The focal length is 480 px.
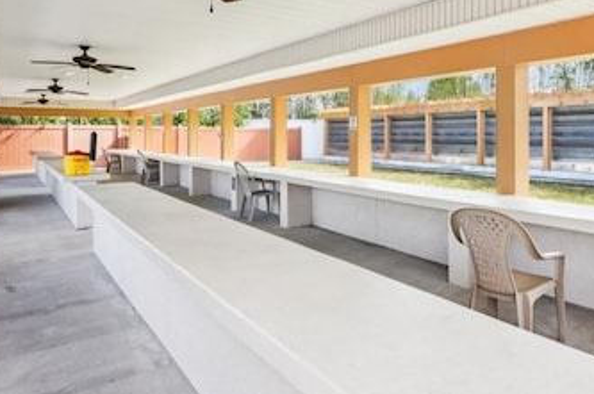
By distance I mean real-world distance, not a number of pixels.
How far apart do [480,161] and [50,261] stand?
10336 millimetres

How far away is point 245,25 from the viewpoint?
6.08 meters

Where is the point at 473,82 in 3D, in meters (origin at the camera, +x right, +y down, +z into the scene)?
(7.67, -4.94, 19.52)

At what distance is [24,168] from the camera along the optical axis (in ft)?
72.1

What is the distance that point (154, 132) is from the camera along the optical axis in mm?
21033

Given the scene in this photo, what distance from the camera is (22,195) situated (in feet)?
40.7

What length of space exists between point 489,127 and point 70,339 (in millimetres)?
11471

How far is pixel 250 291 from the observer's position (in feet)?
6.01

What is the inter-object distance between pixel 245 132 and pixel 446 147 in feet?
30.4

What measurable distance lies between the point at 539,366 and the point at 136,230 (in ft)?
8.72

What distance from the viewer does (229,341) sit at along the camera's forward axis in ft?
7.42

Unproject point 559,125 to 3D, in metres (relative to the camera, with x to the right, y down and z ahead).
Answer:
(6.19, -1.66, 10.32)

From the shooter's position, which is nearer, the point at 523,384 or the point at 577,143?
the point at 523,384

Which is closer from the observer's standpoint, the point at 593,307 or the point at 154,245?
the point at 154,245

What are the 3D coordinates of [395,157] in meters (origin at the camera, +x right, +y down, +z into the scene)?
(3.60, -1.43, 17.01)

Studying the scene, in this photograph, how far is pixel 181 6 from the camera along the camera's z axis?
5.28 m

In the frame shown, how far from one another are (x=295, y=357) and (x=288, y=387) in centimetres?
50

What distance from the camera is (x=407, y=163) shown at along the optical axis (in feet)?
50.7

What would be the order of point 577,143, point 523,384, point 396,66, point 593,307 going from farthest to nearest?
1. point 577,143
2. point 396,66
3. point 593,307
4. point 523,384

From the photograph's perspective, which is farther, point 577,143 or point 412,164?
point 412,164

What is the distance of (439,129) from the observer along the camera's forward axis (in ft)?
47.7

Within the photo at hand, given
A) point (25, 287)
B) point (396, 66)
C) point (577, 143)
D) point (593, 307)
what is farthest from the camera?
point (577, 143)

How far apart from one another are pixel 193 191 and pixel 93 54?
3.54 meters
